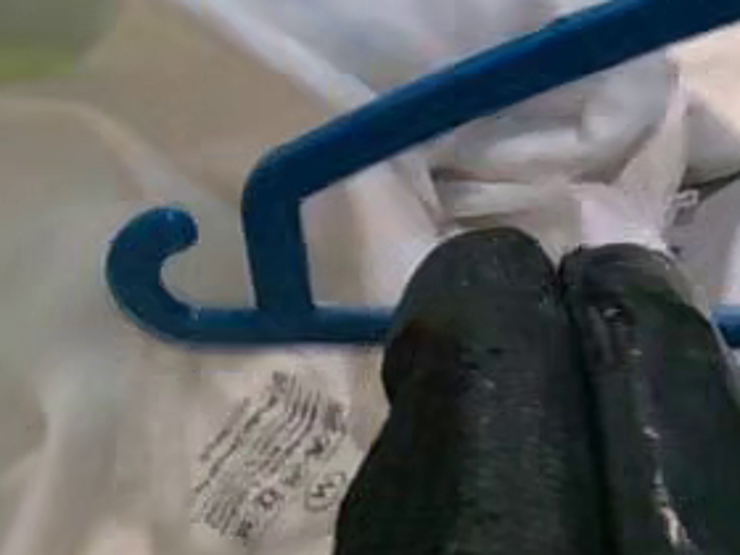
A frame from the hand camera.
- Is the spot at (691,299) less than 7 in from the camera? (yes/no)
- Yes.
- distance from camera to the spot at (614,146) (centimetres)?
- 29.0 cm.
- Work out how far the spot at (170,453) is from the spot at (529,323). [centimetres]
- 16.3 cm.
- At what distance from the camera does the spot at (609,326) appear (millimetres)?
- 76 mm.
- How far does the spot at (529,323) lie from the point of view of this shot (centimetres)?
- 7.7 cm.
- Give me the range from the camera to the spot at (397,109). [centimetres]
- 11.4 cm.
